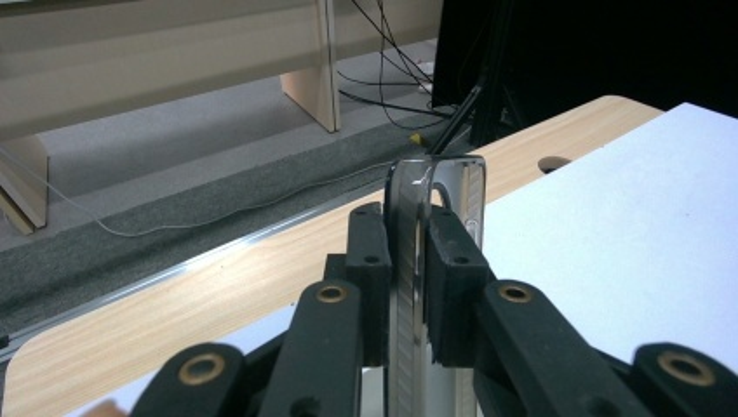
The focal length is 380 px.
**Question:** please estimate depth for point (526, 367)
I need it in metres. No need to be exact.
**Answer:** approx. 0.05 metres

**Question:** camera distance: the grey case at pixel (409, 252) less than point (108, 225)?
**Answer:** yes

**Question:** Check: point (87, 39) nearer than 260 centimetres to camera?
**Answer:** yes

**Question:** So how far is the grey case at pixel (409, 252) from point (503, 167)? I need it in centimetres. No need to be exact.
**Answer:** approx. 39 centimetres

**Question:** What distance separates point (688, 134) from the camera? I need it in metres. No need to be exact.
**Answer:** approx. 0.46 metres

